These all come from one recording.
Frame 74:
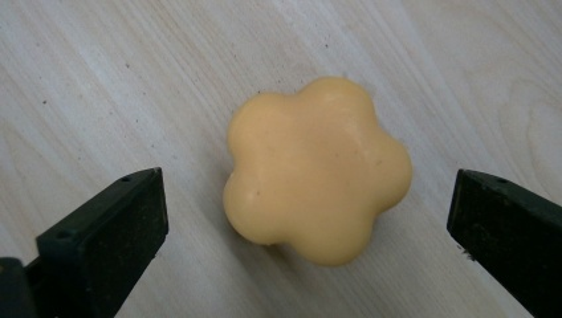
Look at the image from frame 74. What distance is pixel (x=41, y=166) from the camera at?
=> 12.0 cm
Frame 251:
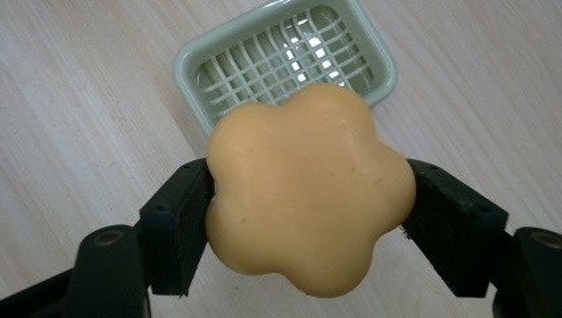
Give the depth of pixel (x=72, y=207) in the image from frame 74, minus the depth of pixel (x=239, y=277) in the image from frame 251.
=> -6.6 cm
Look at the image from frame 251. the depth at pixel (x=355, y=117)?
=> 7.7 cm
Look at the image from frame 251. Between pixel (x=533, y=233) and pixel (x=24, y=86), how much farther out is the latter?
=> 12.0 cm
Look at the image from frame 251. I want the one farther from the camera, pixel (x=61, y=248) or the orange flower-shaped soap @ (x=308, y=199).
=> pixel (x=61, y=248)
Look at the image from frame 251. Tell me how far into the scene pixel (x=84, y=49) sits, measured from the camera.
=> 18.9 cm
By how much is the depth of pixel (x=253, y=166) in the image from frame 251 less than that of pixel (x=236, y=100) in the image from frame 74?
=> 4.9 cm
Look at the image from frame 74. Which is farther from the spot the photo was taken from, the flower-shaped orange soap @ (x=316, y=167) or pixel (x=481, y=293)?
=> pixel (x=481, y=293)
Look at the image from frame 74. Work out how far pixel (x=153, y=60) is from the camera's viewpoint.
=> 12.4 cm
